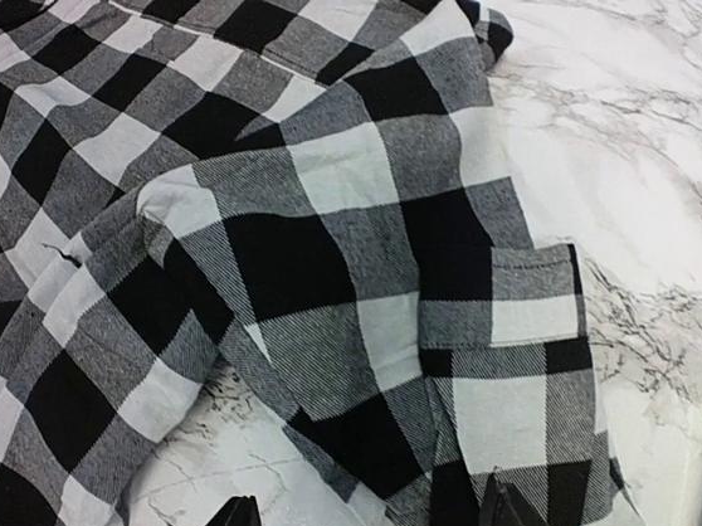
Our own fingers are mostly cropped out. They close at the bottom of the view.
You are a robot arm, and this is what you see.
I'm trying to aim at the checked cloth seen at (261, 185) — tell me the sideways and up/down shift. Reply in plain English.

Translate 0.038 m to the left and 0.055 m up.

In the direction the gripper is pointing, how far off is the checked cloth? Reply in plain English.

0.109 m along the approach axis.

